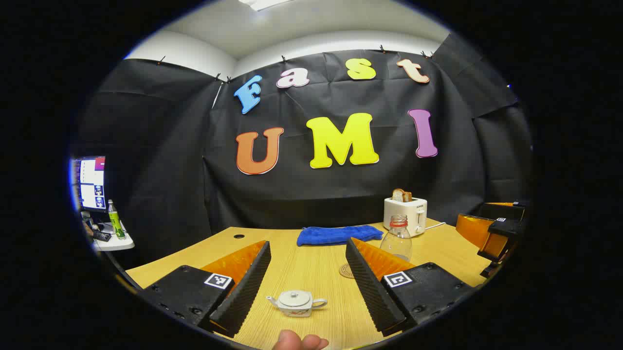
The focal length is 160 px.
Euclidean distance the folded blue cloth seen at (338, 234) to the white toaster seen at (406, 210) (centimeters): 28
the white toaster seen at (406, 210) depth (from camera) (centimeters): 46
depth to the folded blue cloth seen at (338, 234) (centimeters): 57
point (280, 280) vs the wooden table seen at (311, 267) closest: point (280, 280)
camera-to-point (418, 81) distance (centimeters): 63
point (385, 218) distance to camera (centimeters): 61
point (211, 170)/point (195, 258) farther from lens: point (211, 170)
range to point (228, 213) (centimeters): 81
